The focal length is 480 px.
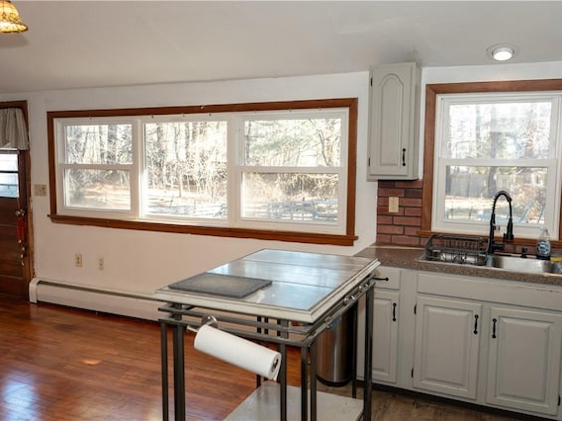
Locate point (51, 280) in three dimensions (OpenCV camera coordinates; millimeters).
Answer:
(-2283, 695, 4759)

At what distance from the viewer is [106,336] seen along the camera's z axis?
3.88 m

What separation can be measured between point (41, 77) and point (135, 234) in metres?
1.55

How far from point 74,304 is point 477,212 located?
3.69 meters

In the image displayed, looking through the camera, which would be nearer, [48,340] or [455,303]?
[455,303]

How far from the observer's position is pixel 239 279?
1.87 m

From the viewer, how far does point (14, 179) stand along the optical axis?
4.82 m

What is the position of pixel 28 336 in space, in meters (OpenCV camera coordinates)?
(-2.05, 1.02, 3.88)

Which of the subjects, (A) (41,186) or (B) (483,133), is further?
(A) (41,186)

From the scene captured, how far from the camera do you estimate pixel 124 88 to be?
4.18 metres

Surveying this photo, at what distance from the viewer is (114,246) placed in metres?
4.42

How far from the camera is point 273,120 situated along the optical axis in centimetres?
370

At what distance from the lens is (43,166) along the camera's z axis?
15.3 feet

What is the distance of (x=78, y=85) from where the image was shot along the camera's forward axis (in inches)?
167

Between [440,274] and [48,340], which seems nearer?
[440,274]

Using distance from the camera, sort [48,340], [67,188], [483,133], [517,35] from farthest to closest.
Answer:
1. [67,188]
2. [48,340]
3. [483,133]
4. [517,35]

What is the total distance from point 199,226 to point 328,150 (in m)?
1.26

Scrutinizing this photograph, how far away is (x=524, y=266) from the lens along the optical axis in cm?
289

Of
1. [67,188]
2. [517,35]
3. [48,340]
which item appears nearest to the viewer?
[517,35]

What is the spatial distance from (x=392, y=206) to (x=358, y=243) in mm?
383

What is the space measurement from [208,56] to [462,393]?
266cm

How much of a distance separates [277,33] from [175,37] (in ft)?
2.22

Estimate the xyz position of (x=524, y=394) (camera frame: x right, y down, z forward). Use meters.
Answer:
(1.31, 0.99, 2.57)
